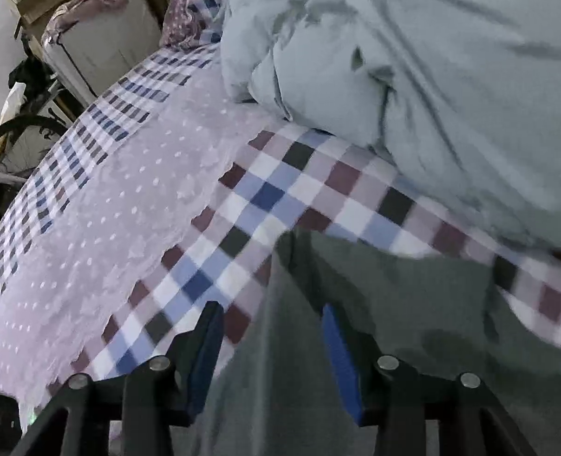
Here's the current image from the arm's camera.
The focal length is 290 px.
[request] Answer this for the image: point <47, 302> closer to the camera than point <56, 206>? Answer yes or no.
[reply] yes
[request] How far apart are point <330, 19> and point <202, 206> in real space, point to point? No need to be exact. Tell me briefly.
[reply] Roughly 0.22 m.
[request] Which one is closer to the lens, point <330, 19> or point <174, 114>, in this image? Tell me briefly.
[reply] Point <330, 19> is nearer.
